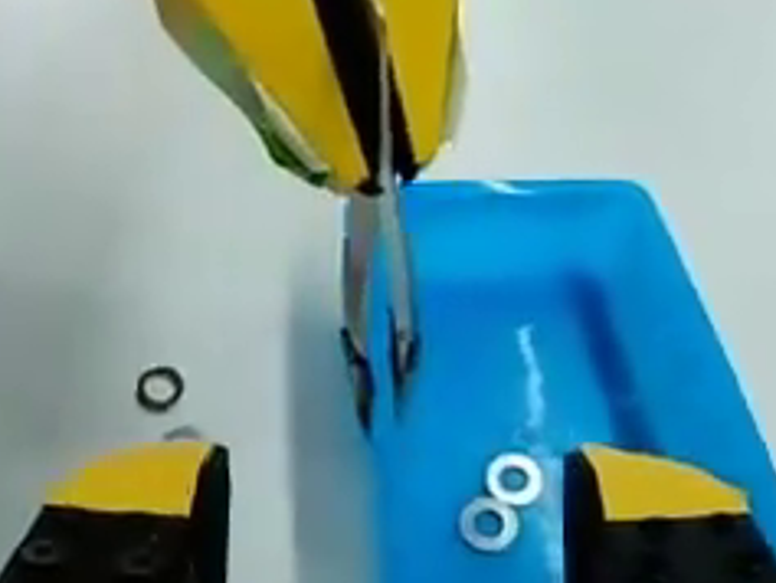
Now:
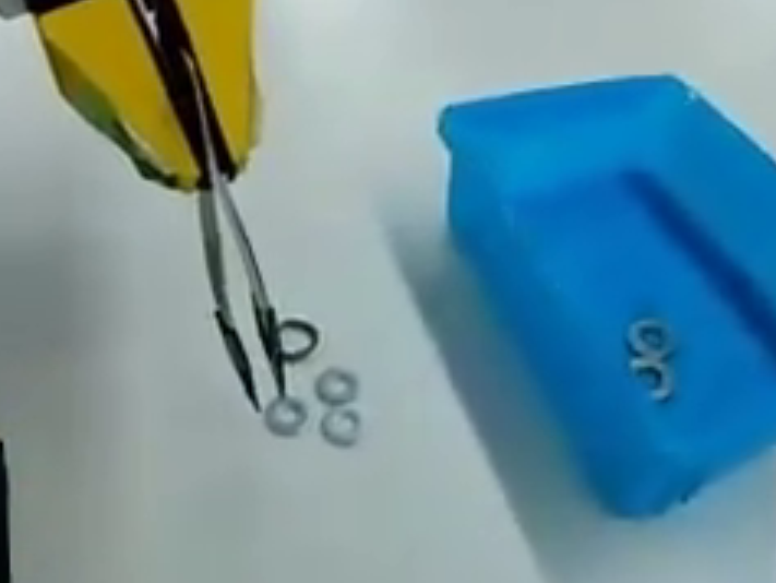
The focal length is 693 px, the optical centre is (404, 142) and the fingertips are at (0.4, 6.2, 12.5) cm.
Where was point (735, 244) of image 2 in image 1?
[648, 389]
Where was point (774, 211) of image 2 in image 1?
[695, 376]
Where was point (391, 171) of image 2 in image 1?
[314, 247]
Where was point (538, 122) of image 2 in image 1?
[480, 213]
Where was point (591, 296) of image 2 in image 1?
[461, 423]
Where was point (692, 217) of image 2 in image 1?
[620, 342]
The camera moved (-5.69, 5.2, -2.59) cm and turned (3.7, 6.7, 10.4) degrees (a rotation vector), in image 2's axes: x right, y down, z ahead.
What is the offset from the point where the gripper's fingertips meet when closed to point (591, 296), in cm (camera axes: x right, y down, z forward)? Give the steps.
Match in image 1: (461, 423)
Lens distortion: noticeable, but triangulation still works here
Corrected for the turn = (461, 423) rotated by (-3.7, -6.7, -10.4) degrees = (436, 466)
Parallax in y = 466 - 296 = 170 px
Pixels from centre = 466 - 142 = 324 px
Depth = (focal length * move down - pixels from centre * move ahead) / parallax = (693 * 5.2 - 324 * (-2.59)) / 170 = (3603.6 - (-839.16)) / 170 = 4442.76 / 170 = 26.1 cm
Right of the camera ~ 7.4 cm
Down from the camera ~ 6.1 cm
Offset = (right, down, depth) - fingertips = (7.4, 6.1, 26.1) - (0.4, 6.2, 12.5) = (7.0, -0.1, 13.6) cm
Would the fingertips close on that exact spot? no
